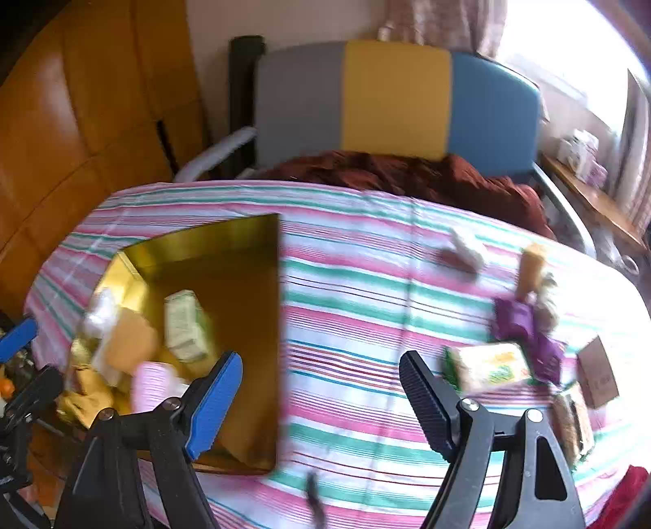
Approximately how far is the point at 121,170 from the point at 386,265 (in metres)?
1.139

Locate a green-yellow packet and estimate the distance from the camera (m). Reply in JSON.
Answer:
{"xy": [492, 366], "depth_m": 0.191}

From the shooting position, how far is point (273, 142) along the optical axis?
0.894 m

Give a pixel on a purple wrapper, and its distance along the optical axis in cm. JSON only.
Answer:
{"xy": [521, 324], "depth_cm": 20.7}

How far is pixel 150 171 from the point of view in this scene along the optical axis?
2.976 ft

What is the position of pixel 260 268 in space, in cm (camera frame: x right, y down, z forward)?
(-7.6, -2.0, 31.2)

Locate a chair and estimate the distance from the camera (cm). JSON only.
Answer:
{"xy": [395, 94], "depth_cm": 64.5}

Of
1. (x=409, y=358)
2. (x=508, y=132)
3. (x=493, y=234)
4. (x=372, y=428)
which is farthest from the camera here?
(x=508, y=132)

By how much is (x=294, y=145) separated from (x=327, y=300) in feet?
2.753

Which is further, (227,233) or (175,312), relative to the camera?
(227,233)

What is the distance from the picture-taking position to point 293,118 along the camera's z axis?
0.809 meters

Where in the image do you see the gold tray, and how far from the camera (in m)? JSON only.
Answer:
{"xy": [245, 235], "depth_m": 0.315}

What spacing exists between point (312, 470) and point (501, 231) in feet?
1.460

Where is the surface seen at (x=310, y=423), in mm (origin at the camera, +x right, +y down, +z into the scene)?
(-8, 119, 188)

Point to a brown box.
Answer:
(598, 374)

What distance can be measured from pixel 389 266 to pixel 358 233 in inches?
2.87

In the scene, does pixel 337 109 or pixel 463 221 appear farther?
pixel 337 109

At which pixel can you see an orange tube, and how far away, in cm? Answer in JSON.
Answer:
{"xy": [531, 268], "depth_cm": 22.3}

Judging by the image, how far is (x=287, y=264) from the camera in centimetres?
31.3

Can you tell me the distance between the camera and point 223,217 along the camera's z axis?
0.401 m

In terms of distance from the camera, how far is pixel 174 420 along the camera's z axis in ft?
0.206

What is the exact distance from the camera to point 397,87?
24.65 inches

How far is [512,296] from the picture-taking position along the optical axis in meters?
0.263
